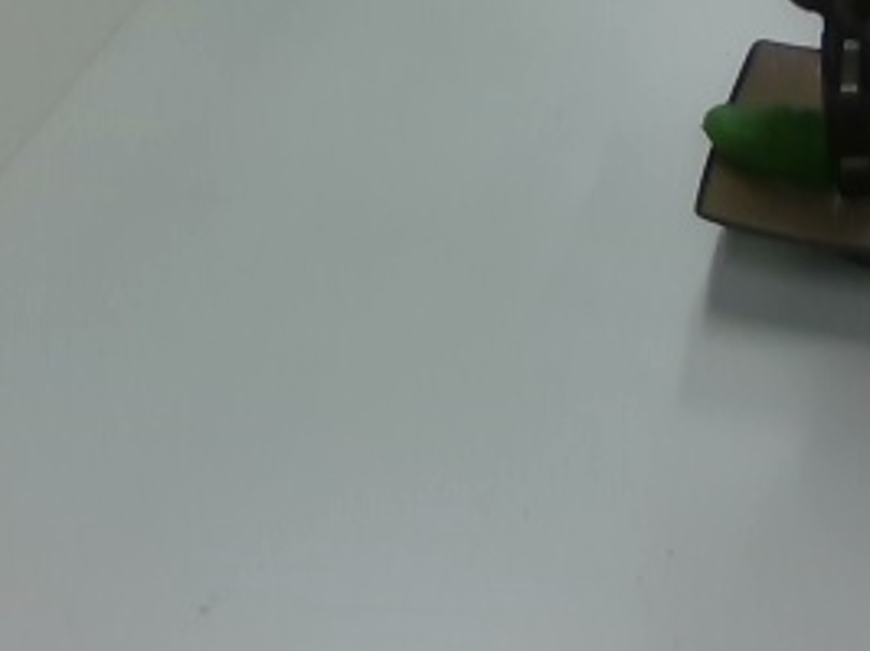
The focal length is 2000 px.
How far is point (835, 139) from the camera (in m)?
1.13
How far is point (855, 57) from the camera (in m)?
1.11
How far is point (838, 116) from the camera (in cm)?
111.1
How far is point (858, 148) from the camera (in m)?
1.13
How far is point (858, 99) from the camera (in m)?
1.10
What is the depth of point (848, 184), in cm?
116.9
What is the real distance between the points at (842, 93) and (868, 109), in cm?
1.9
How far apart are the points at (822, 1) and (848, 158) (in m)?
0.10
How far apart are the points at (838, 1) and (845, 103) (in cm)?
5.6
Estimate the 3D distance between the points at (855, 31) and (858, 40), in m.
0.007
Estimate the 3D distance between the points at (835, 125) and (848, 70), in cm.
3.3
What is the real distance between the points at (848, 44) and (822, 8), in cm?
2.6
